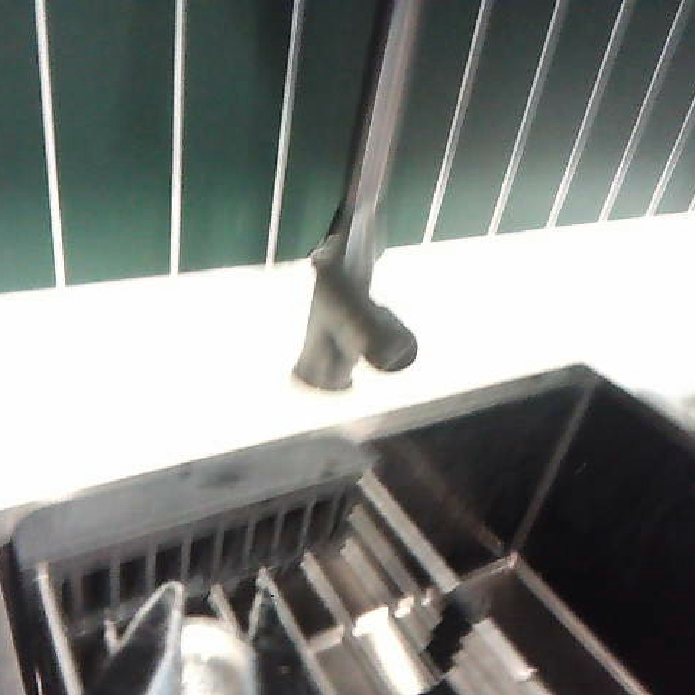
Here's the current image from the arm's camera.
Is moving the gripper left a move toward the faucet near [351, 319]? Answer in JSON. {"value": false}
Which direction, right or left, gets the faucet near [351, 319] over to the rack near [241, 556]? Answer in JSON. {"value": "left"}
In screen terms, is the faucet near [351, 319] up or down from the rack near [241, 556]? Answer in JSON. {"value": "up"}
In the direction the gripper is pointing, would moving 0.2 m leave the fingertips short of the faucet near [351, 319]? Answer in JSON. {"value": true}
